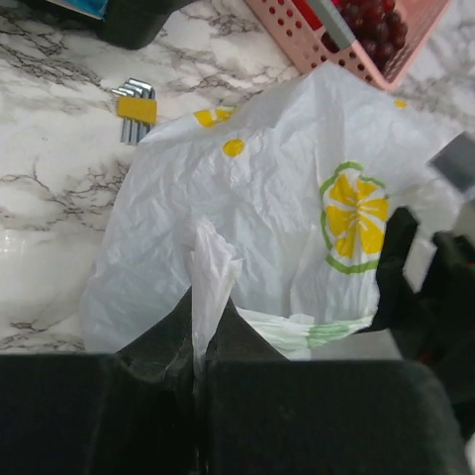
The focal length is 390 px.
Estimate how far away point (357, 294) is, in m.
0.200
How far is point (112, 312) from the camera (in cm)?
23.5
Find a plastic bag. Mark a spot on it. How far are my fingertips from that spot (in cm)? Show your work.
Where the fingertips would meet: pixel (208, 291), depth ~ 14.9 cm
Plastic bag: pixel (296, 173), depth ~ 23.7 cm
Forward = object depth - fingertip depth = 23.7 - 14.9 = 8.8 cm
Right of the fingertips ~ 5.0 cm
Down from the fingertips ~ -6.1 cm
Distance = sqrt(forward**2 + right**2 + down**2) = sqrt(8.8**2 + 5.0**2 + (-6.1)**2) = 11.8 cm
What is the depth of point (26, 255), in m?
0.284
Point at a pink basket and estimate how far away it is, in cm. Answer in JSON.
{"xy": [280, 17], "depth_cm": 41.1}
